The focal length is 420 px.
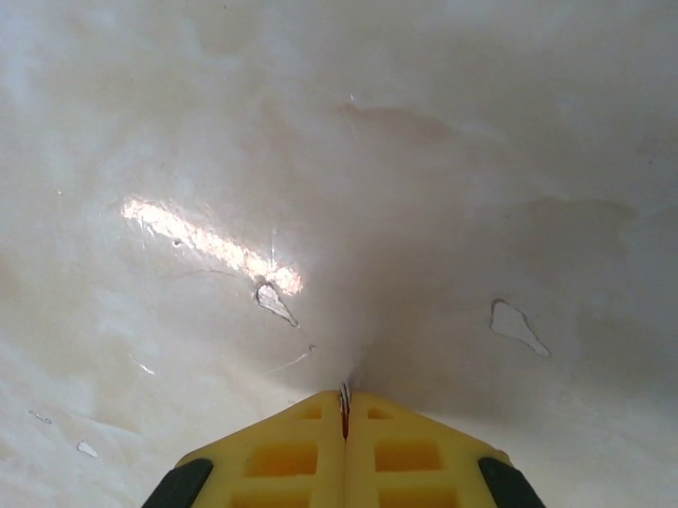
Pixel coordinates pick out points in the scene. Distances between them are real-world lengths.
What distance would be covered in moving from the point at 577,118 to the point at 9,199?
0.12 metres

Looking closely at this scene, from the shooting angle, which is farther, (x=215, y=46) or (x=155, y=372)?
(x=155, y=372)

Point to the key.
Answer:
[343, 391]

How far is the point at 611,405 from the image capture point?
0.09 metres

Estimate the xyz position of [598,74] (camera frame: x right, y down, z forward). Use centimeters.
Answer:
(4.4, -3.1, 6.9)

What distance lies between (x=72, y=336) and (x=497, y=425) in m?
0.11

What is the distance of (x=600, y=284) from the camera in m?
0.08

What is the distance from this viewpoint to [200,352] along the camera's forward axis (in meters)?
0.10

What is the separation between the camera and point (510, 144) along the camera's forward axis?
0.07 metres

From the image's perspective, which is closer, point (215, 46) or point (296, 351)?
point (215, 46)

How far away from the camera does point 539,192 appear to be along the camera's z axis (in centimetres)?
7.7

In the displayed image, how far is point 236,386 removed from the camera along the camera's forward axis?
105 mm

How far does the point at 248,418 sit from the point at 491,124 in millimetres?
90

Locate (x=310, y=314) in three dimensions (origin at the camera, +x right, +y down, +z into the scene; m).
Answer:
(-0.006, 0.013, 0.094)

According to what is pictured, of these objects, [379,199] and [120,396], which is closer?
[379,199]

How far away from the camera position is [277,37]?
76 mm

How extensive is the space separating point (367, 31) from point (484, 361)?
0.07 m

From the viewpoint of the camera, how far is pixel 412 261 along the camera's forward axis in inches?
3.39
